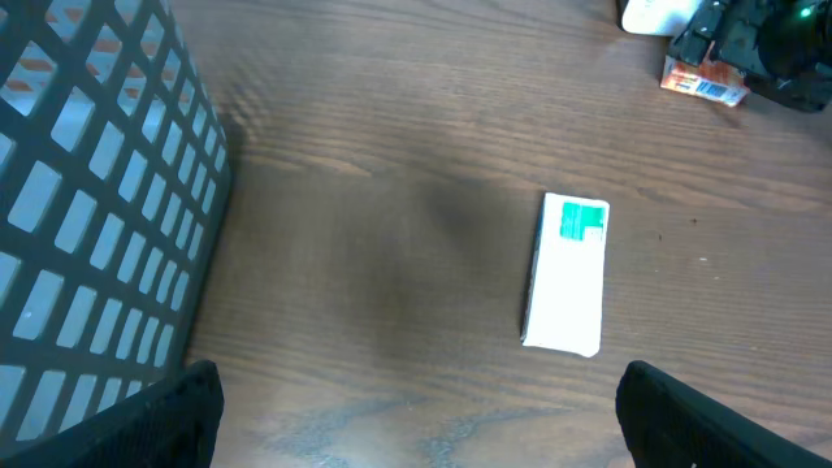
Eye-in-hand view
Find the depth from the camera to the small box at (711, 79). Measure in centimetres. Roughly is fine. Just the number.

40

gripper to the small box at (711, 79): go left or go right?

right

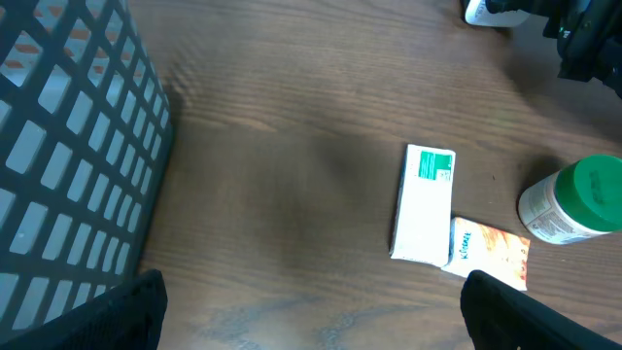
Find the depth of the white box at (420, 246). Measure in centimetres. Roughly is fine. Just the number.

30

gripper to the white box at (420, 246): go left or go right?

right

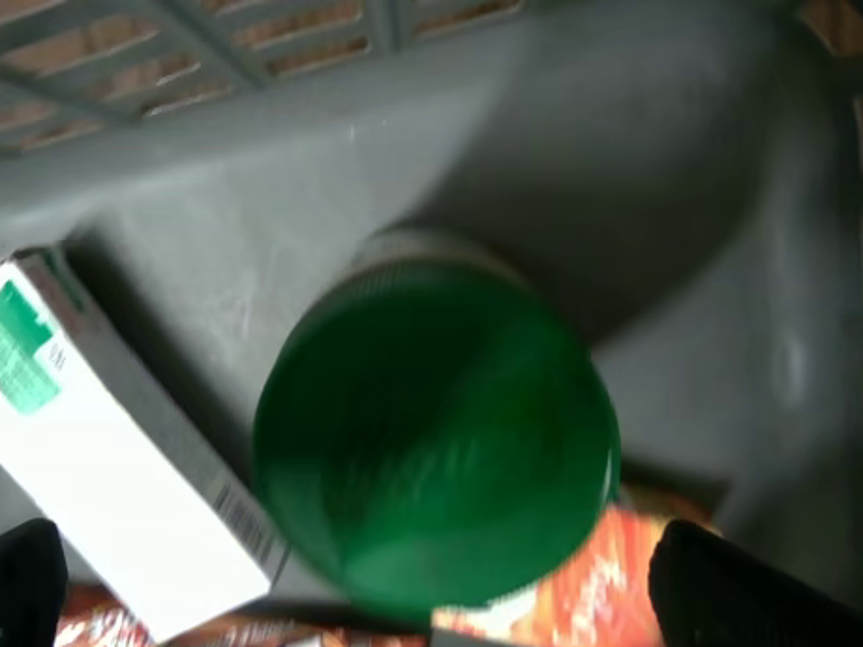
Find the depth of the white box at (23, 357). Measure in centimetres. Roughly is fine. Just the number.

18

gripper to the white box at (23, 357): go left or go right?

left

